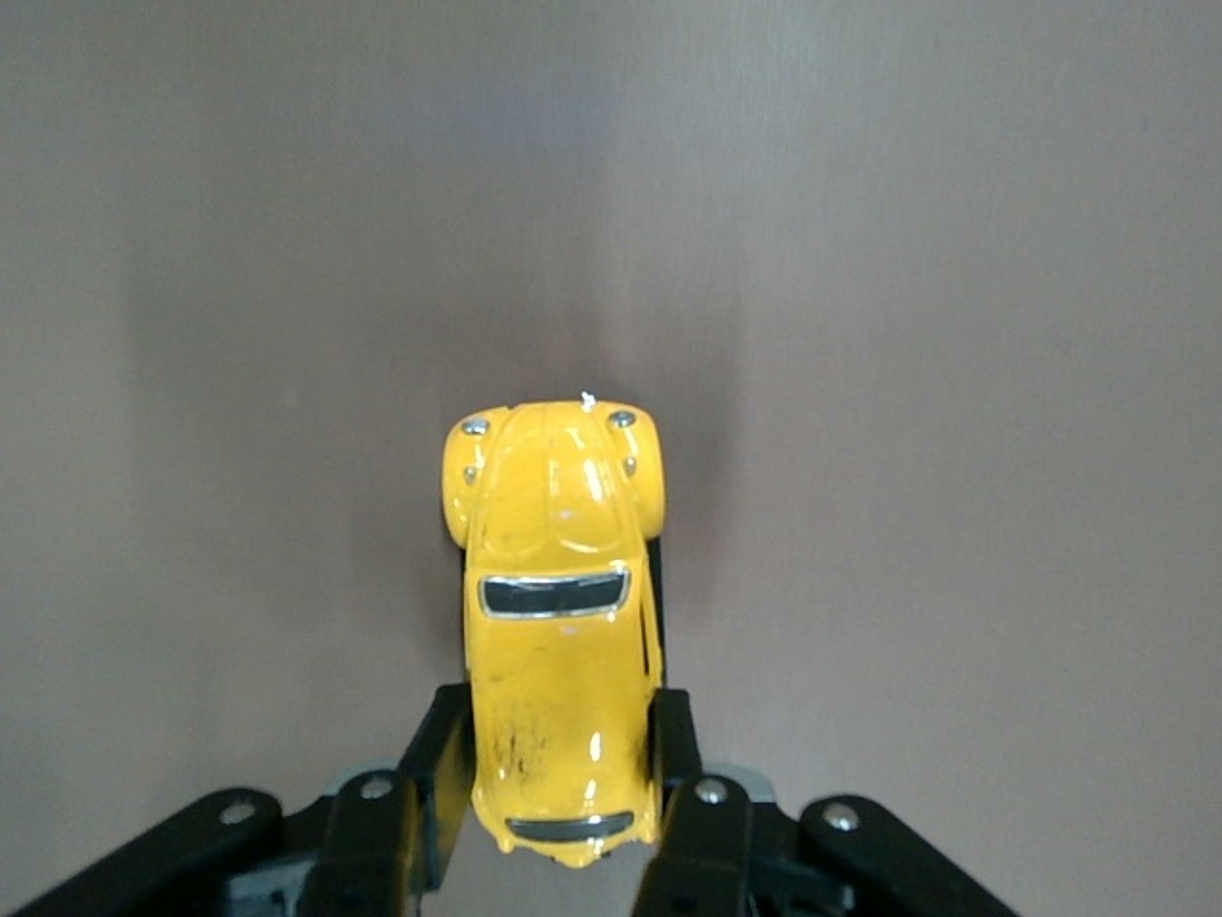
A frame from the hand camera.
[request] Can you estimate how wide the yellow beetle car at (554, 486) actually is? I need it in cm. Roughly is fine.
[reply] about 4 centimeters
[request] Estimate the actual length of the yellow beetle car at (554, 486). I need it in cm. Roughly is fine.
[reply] about 9 centimeters
